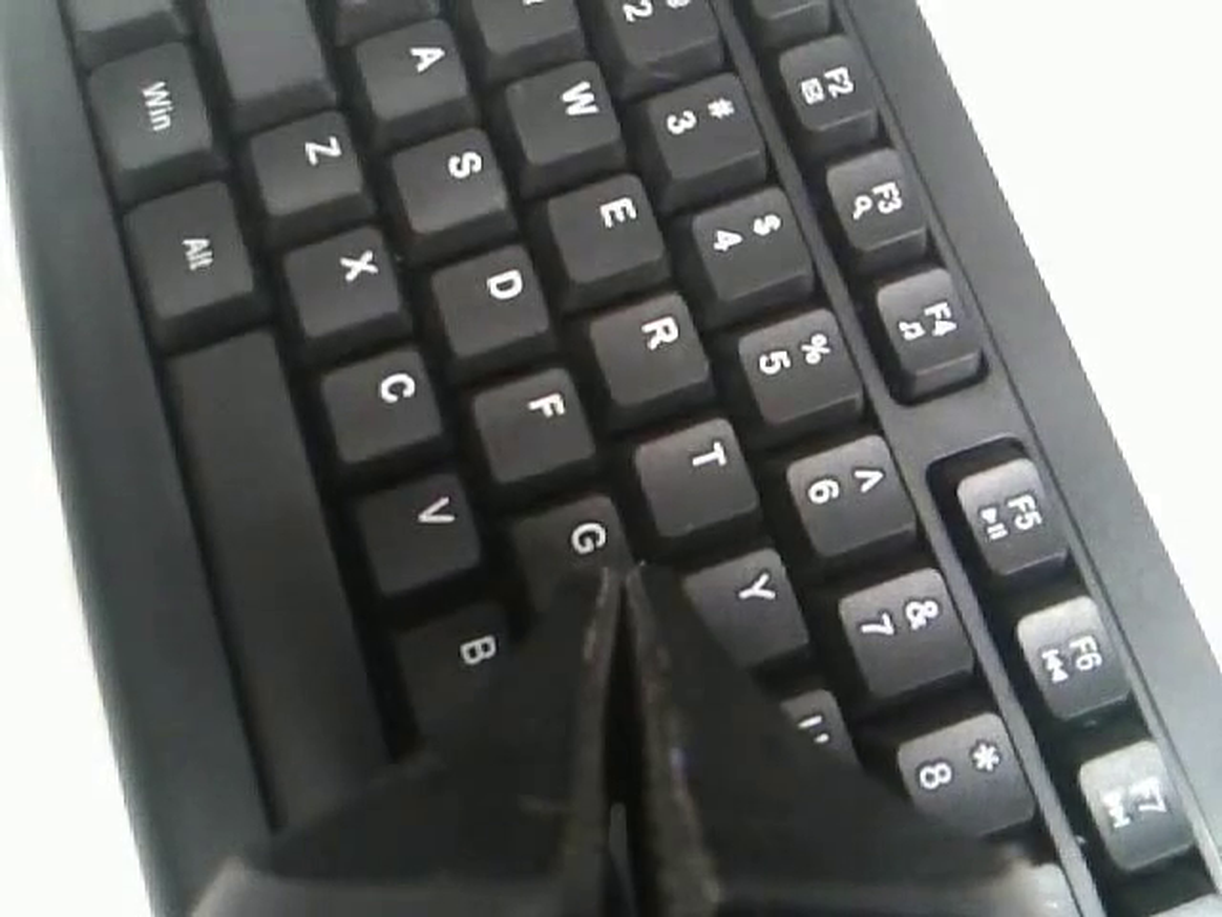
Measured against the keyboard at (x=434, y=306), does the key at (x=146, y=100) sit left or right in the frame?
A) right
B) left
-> B) left
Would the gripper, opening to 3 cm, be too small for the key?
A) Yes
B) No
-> B) No
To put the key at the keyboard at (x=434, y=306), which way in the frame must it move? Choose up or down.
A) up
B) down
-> B) down
